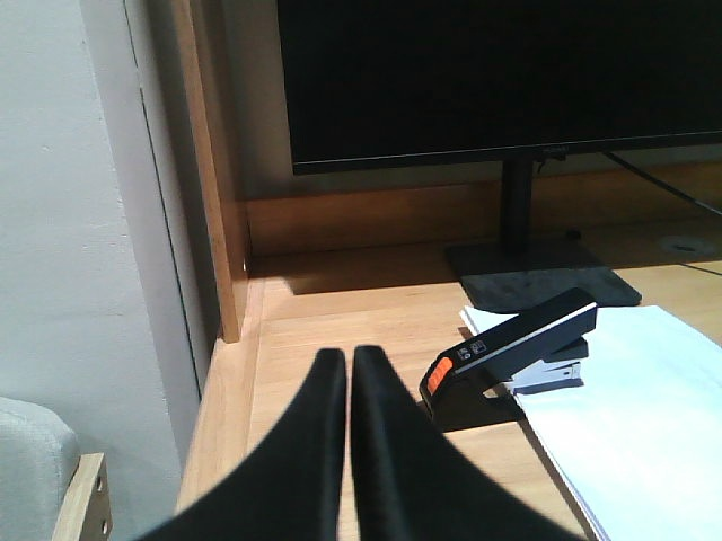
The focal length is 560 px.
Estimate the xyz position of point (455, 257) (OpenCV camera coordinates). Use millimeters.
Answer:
(140, 9, 688)

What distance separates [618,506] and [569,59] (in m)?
0.388

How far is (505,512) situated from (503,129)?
20.73 inches

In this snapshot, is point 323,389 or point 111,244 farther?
point 111,244

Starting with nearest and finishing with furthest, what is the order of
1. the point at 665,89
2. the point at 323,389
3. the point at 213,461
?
the point at 323,389 < the point at 213,461 < the point at 665,89

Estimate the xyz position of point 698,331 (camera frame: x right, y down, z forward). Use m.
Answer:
(0.335, 0.076, 0.524)

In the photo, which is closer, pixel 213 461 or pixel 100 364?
pixel 213 461

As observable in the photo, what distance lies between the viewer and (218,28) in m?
0.590

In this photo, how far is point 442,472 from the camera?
0.073 metres

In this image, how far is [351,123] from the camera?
1.763ft

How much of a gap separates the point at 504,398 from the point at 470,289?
7.53 inches

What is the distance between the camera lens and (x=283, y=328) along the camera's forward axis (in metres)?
0.572

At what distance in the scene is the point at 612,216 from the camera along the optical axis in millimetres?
772

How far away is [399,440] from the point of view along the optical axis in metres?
0.081

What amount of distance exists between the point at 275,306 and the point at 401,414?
536 mm

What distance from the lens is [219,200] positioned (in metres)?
0.497

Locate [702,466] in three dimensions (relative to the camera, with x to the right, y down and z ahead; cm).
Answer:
(23.8, 14.2, 36.8)

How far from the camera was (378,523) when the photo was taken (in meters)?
0.065

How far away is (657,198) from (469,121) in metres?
0.388

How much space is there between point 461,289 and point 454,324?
2.96 inches

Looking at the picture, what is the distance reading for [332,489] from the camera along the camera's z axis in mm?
70

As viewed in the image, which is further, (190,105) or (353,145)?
(353,145)

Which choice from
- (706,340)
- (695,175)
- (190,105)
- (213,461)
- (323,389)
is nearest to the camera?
(323,389)
